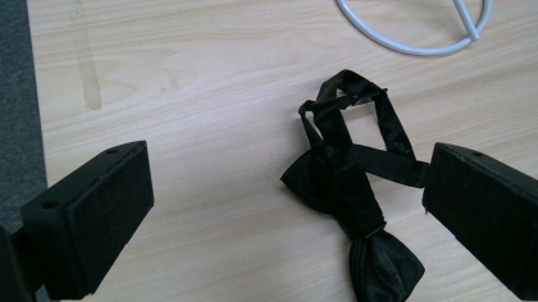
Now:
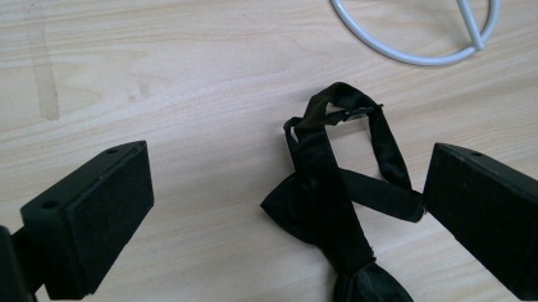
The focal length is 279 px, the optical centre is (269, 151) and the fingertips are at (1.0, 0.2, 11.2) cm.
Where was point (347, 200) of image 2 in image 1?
[361, 172]
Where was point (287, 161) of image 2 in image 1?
[303, 141]
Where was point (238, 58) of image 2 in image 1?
[256, 53]
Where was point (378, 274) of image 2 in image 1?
[389, 241]
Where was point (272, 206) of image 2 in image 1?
[291, 179]
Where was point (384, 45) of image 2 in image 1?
[387, 39]
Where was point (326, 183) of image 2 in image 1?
[339, 154]
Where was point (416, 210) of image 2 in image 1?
[421, 176]
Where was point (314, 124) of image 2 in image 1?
[327, 102]
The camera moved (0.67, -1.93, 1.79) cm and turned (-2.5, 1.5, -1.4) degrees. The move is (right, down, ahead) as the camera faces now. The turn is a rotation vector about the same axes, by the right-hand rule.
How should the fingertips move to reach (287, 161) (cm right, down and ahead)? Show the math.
Same point in image 1: (303, 141)
Lens distortion: small
With the camera's turn undone = (303, 141) rotated by (2.5, -1.5, 1.4) degrees = (296, 130)
Disparity in y = 130 - 161 = -31 px
Pixels from centre = 130 - 151 = -21 px
Depth = (focal length · move down - pixels from centre · move ahead) / disparity = (279 · (-1.93) - (-21) · 1.79) / (-31) = (-538.47 - (-37.59)) / (-31) = -500.88 / (-31) = 16.2 cm
Right of the camera = (x - centre x) · depth / focal length = (287 - 269) · 16.2 / 279 = 1.0 cm
Down from the camera = (y - centre y) · depth / focal length = (161 - 151) · 16.2 / 279 = 0.6 cm
Offset = (right, down, depth) - fingertips = (1.0, 0.6, 16.2) - (1.0, 0.2, 11.2) = (0.0, 0.4, 5.0) cm
Between the fingers? no
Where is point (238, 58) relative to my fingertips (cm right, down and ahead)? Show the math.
Same point in image 1: (256, 53)
Lens distortion: small
With the camera's turn undone = (256, 53) rotated by (2.5, -1.5, 1.4) degrees = (251, 39)
Disparity in y = 39 - 58 = -19 px
Pixels from centre = 39 - 151 = -112 px
Depth = (focal length · move down - pixels from centre · move ahead) / disparity = (279 · (-1.93) - (-112) · 1.79) / (-19) = (-538.47 - (-200.48)) / (-19) = -337.99 / (-19) = 17.8 cm
Right of the camera = (x - centre x) · depth / focal length = (238 - 269) · 17.8 / 279 = -2.0 cm
Down from the camera = (y - centre y) · depth / focal length = (58 - 151) · 17.8 / 279 = -5.9 cm
Offset = (right, down, depth) - fingertips = (-2.0, -5.9, 17.8) - (1.0, 0.2, 11.2) = (-3.0, -6.1, 6.6) cm
Between the fingers? no
